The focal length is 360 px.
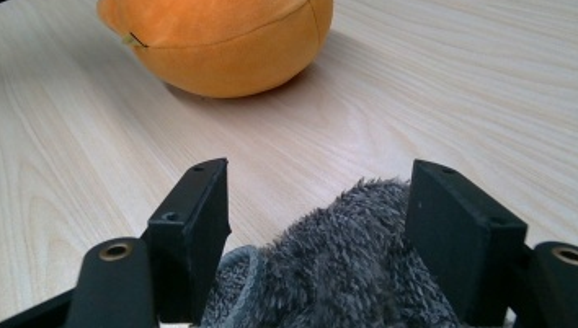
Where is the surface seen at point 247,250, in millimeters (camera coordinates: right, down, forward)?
(-17, 34, 142)

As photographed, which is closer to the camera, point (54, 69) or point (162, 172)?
point (162, 172)

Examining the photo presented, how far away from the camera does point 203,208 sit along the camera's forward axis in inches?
3.07

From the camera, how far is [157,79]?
0.938 feet

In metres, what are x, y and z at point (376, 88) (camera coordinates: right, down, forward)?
(0.059, -0.051, 0.241)

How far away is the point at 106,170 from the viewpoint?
224 millimetres

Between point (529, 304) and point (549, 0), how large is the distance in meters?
0.317

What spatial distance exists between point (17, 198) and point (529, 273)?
0.869 ft

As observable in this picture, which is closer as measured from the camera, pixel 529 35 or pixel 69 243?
pixel 69 243

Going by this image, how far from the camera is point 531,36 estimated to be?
25.6cm

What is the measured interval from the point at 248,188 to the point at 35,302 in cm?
11.9

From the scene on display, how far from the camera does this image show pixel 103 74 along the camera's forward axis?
303 millimetres

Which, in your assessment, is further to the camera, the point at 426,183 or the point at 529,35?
the point at 529,35

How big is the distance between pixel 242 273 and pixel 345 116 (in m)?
0.127

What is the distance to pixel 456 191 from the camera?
79mm

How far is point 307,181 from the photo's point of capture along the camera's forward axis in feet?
0.646

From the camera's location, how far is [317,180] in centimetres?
19.7

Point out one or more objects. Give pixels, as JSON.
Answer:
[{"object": "cloth", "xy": [346, 288]}]
